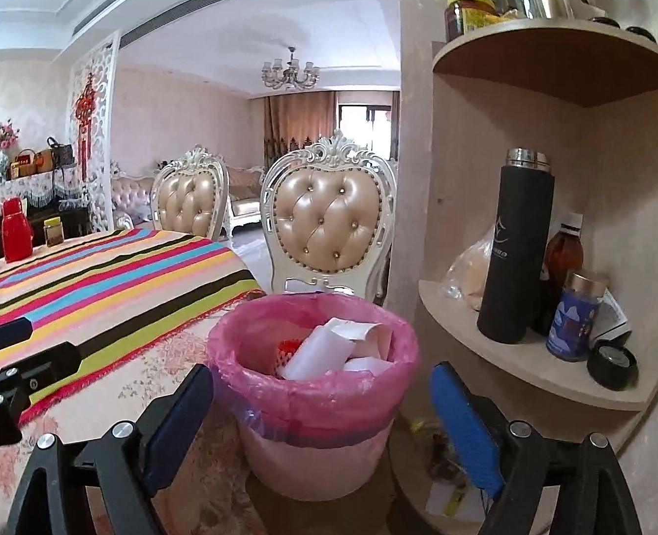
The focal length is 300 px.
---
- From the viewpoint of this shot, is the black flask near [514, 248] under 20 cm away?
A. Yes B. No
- B. No
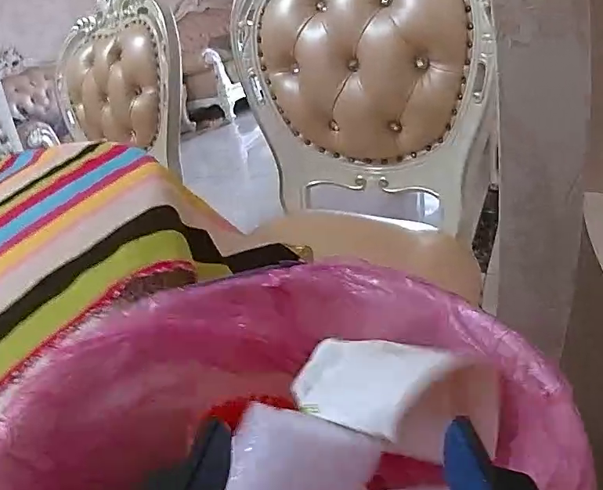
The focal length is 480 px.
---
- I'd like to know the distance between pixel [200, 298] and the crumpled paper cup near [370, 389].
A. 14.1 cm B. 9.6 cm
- B. 9.6 cm
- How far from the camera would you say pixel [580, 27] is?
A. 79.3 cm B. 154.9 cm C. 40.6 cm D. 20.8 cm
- D. 20.8 cm
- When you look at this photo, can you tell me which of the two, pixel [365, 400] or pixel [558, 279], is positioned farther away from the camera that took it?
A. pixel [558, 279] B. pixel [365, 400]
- A. pixel [558, 279]
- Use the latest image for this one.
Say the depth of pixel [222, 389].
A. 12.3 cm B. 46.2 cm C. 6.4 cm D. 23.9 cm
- D. 23.9 cm
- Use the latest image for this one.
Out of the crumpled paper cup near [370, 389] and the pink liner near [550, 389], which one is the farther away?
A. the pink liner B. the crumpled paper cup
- B. the crumpled paper cup
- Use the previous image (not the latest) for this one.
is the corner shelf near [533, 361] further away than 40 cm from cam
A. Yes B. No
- B. No
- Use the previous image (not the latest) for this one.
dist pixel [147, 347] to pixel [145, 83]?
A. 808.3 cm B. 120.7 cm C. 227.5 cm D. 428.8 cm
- D. 428.8 cm
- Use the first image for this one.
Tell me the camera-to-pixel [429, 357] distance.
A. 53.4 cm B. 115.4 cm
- A. 53.4 cm
